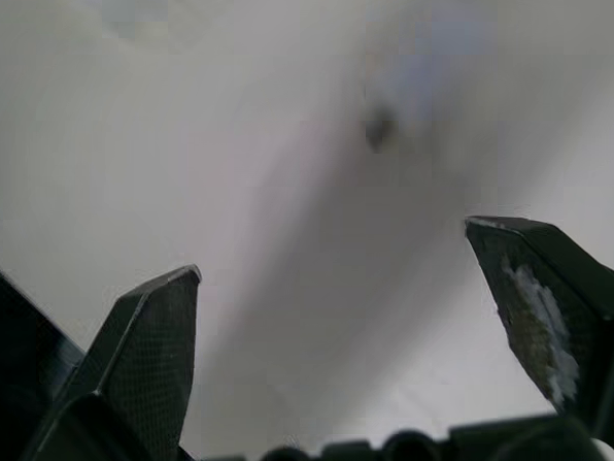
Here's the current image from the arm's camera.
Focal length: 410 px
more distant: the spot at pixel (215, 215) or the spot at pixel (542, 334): the spot at pixel (215, 215)
